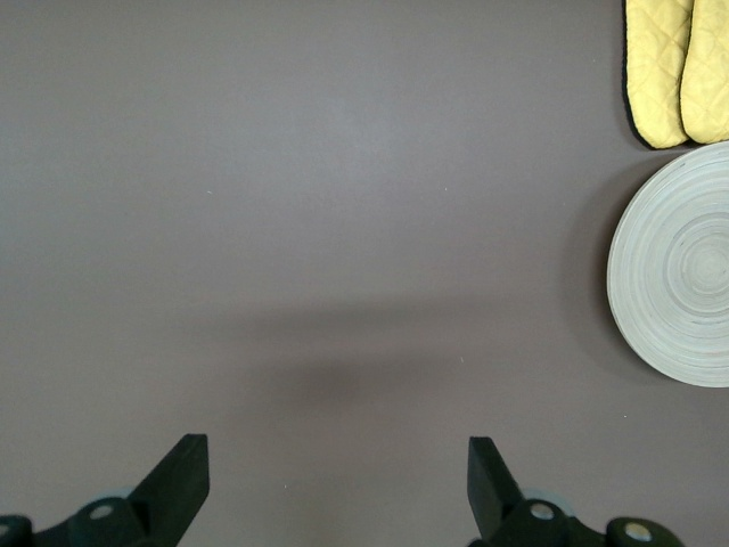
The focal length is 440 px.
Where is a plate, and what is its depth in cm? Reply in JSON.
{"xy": [669, 251], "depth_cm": 53.5}
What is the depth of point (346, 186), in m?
0.523
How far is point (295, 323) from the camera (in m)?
0.543
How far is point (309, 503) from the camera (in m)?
0.579
